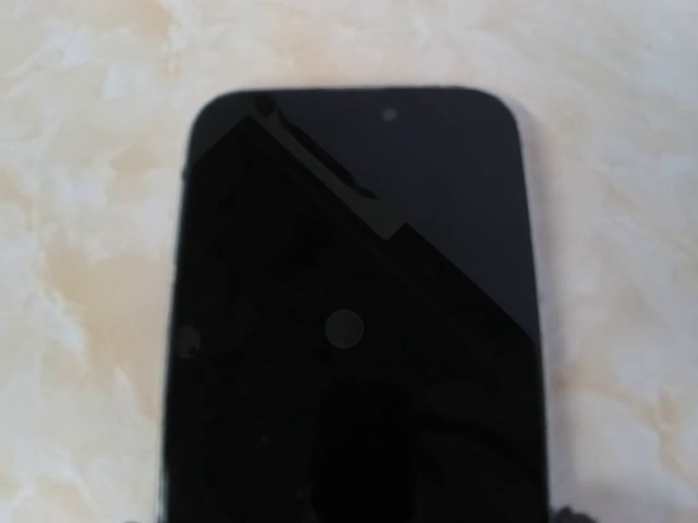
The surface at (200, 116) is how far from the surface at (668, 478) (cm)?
12.3 cm.

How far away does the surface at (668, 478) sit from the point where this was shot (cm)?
9.9 cm.

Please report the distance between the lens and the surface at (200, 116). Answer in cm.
11.4 cm.

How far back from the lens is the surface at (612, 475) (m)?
0.100 m.

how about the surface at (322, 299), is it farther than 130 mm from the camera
No.

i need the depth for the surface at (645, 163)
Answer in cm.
12.1 cm.

